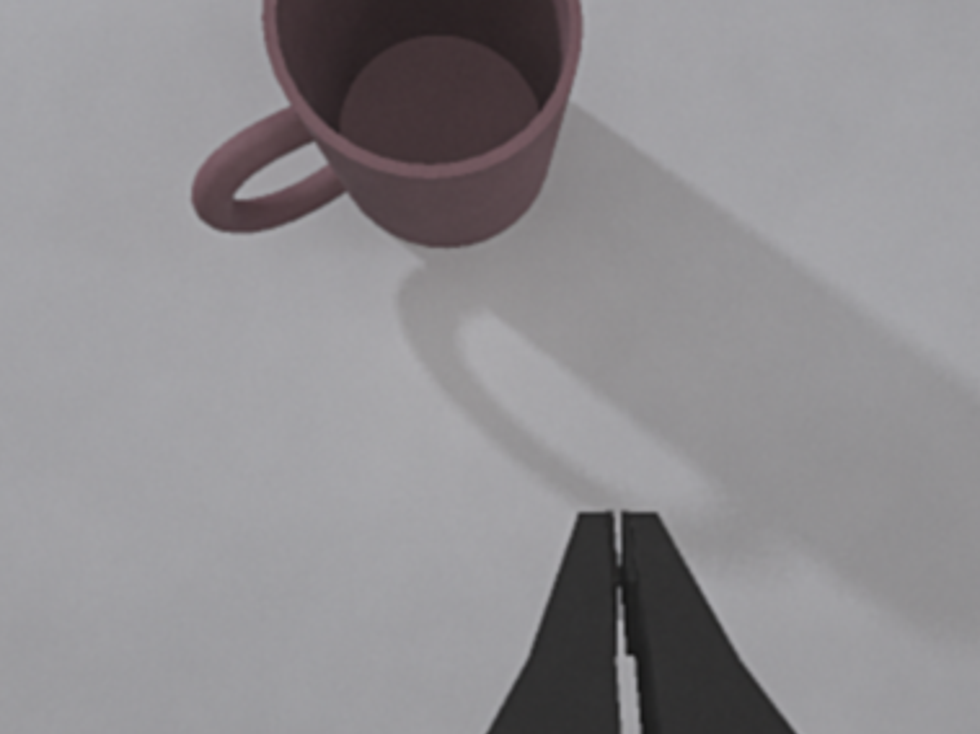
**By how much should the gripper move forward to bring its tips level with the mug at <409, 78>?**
It's 17.8 centimetres.

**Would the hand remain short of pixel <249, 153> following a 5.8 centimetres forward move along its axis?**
yes

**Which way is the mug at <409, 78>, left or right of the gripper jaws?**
Left!

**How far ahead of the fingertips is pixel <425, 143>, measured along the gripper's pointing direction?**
17.1 centimetres or so.

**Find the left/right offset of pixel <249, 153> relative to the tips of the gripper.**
About 8.5 centimetres to the left, I think.

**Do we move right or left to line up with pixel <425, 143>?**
Easy: left.

